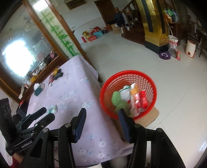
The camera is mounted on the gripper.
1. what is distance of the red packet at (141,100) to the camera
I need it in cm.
25.7cm
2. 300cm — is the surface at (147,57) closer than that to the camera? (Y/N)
Y
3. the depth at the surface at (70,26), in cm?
291.5cm
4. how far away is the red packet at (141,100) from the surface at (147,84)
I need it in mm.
69mm
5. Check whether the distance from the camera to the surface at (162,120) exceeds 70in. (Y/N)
N
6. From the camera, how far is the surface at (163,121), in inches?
27.6in
